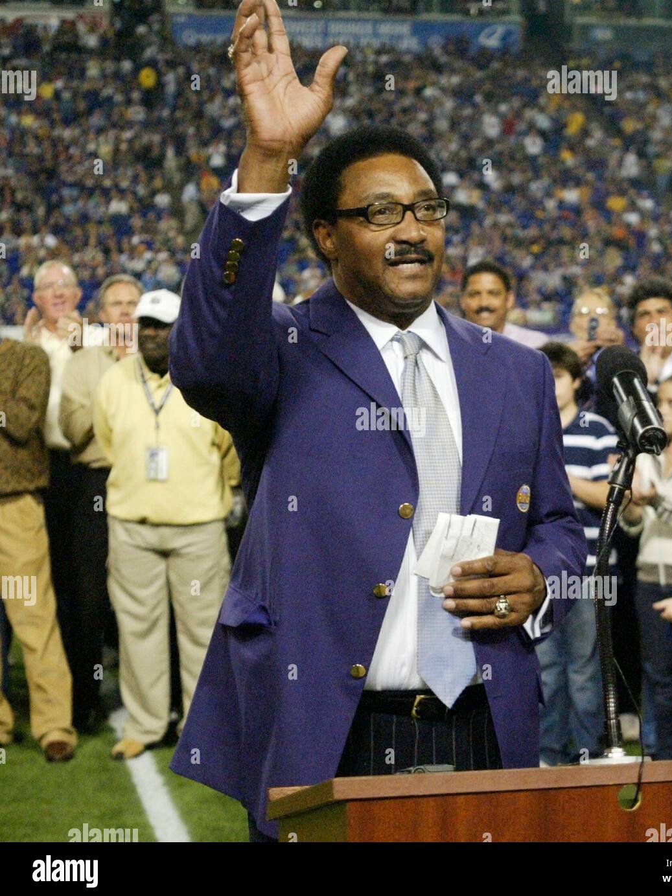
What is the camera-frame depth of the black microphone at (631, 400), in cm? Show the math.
Opposite edges: (612, 345), (647, 453)
Physical size across the view ≈ 18.5 cm
Apparent size = √((647 − 612)² + (453 − 345)²) = 114 px
Focal length ≈ 1230 px
Distance = focal length × physical size ÷ apparent size = 1230 × 18.5 ÷ 114 = 199.6 cm
